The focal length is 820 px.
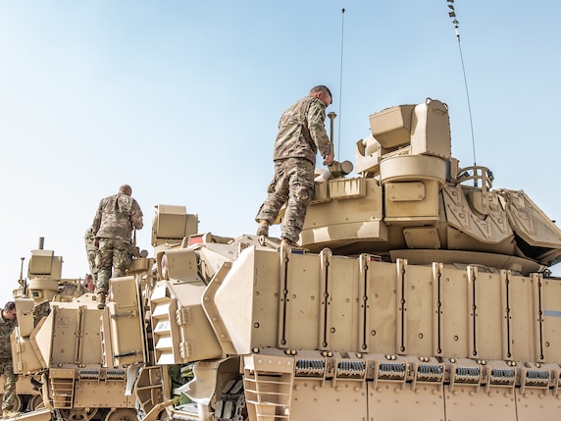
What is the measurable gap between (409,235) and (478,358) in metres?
2.15

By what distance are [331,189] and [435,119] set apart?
5.99ft

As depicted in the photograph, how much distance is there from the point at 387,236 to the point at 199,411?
143 inches

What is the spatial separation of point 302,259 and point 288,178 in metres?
2.07

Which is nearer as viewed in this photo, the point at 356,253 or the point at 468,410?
the point at 468,410

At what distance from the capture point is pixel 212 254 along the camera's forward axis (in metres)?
11.0

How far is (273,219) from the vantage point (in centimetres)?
1175

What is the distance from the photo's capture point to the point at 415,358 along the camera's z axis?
10.1 metres

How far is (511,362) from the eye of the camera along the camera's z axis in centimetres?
1066

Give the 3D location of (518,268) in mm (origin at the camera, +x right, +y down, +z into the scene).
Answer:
(3636, 887, 12362)

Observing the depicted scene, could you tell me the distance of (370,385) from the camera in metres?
9.77

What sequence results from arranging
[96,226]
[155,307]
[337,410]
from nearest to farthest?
[337,410]
[155,307]
[96,226]

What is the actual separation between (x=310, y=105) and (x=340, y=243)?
206 cm

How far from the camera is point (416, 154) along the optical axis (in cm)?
1149

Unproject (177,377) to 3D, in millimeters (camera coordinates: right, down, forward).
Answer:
(-1610, 2609, 12882)

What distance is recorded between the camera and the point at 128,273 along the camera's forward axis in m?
15.7

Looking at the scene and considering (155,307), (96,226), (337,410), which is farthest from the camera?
(96,226)

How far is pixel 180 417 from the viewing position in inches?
447

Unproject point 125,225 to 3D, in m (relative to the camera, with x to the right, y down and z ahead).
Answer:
(-2.89, 0.28, 15.43)

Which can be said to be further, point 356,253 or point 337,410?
point 356,253

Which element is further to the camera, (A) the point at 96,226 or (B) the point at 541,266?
(A) the point at 96,226

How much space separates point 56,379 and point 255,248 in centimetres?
854

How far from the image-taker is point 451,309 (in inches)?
417
